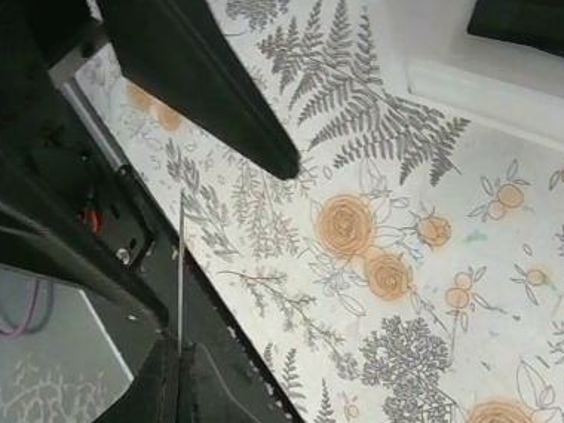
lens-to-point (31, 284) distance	63.2 centimeters
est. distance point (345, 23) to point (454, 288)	16.8 centimeters
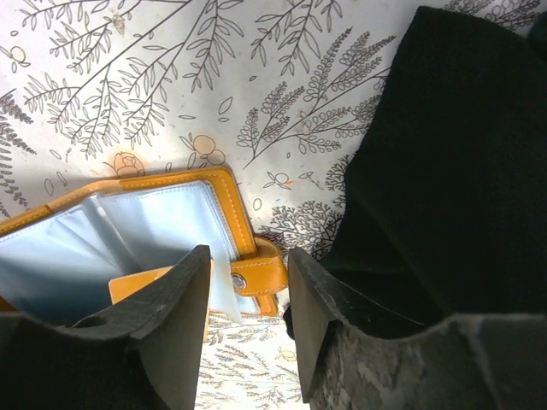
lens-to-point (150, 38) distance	13.4 centimeters
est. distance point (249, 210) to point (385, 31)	9.5 centimeters
